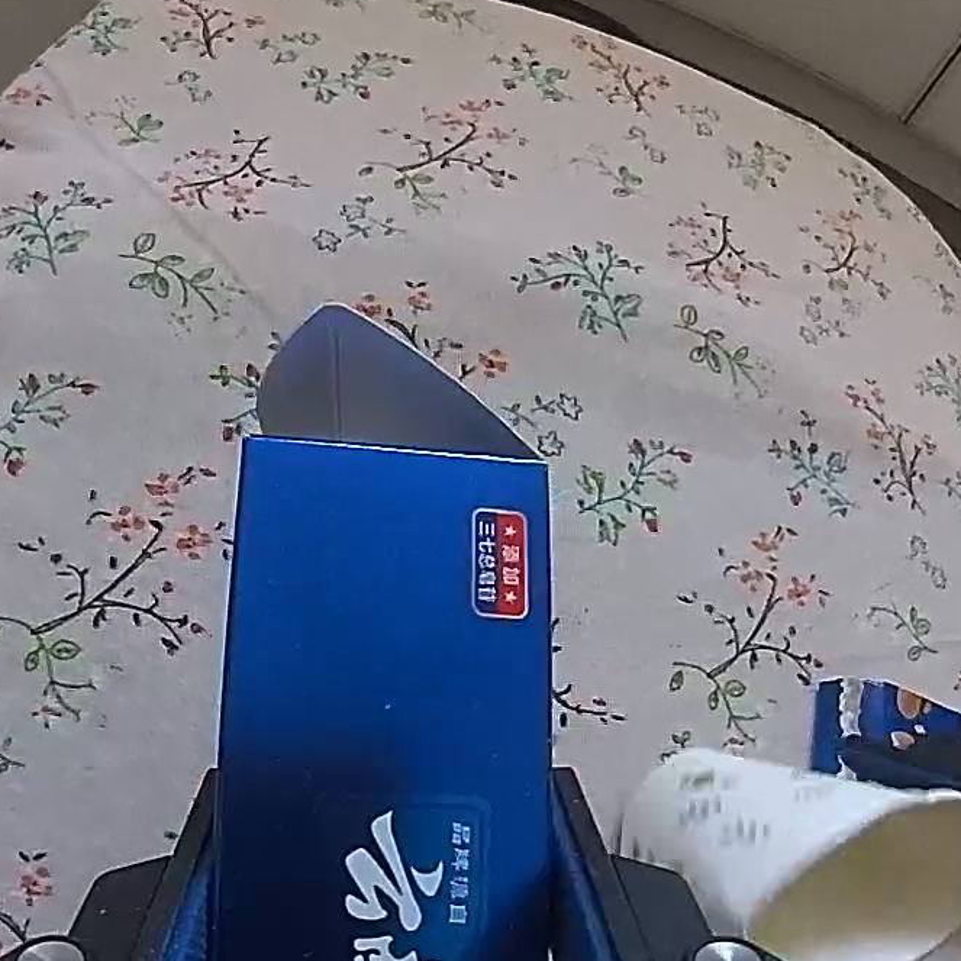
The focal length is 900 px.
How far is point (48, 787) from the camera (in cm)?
21.7
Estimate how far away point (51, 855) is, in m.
0.210
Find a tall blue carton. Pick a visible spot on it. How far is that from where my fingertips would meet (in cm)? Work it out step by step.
Where the fingertips would meet: pixel (391, 812), depth: about 13.1 cm
Tall blue carton: pixel (383, 706), depth: about 10.3 cm
Ahead = object depth - fingertip depth = 10.3 - 13.1 = -2.8 cm
Right of the fingertips: about -0.1 cm
Down from the fingertips: about -2.0 cm
Distance = sqrt(ahead^2 + right^2 + down^2) = sqrt((-2.8)^2 + (-0.1)^2 + (-2.0)^2) = 3.4 cm
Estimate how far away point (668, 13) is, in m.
0.832
